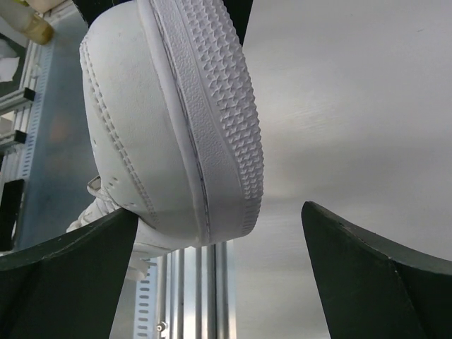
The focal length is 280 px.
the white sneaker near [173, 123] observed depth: 8 cm
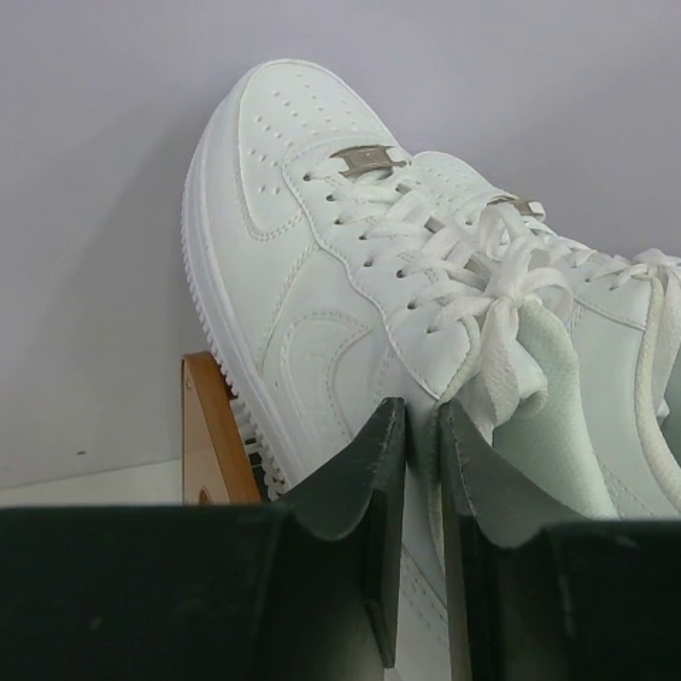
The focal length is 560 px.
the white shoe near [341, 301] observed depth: 18 cm
